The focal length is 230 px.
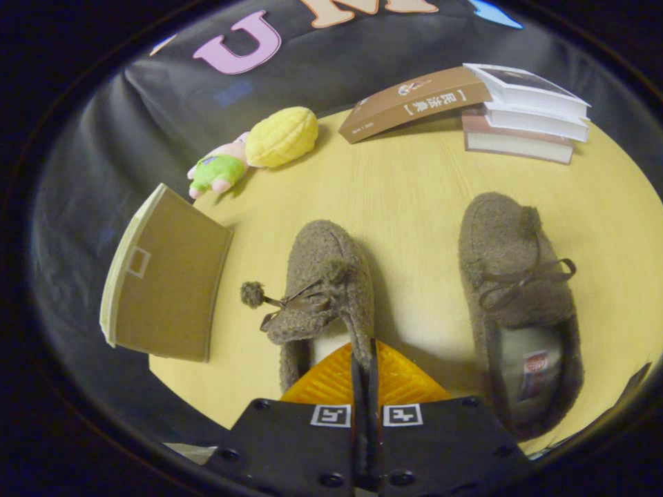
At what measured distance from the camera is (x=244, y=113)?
0.616 metres

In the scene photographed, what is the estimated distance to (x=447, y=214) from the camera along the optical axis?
22.5 centimetres

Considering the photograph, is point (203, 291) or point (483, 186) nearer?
point (483, 186)

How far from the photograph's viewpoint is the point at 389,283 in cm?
22.3

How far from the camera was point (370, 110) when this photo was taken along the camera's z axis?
1.073ft

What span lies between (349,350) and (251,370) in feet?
0.677

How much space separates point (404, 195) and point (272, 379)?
310 millimetres

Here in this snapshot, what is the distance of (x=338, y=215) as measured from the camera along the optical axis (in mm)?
303

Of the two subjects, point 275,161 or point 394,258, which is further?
point 275,161

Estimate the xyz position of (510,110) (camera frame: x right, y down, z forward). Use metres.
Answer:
(0.215, -0.214, 0.166)

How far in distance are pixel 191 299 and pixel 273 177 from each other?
304 millimetres

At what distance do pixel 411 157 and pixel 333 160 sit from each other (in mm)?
141

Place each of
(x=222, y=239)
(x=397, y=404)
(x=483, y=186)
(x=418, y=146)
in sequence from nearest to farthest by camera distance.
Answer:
(x=397, y=404)
(x=483, y=186)
(x=418, y=146)
(x=222, y=239)

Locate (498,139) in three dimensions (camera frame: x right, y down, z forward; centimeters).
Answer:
(20.8, -17.0, 20.2)

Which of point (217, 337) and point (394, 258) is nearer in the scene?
point (394, 258)

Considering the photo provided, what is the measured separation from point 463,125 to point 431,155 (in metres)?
0.073

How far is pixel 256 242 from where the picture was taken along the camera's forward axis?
0.364 meters

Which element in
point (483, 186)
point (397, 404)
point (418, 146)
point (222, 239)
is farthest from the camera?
point (222, 239)

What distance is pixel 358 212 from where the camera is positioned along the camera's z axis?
0.288 metres

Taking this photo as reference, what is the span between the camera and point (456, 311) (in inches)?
6.94

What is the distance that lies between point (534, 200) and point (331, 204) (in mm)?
269

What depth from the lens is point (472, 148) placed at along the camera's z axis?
23.9 centimetres

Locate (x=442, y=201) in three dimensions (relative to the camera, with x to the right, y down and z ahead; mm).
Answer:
(126, -65, 236)
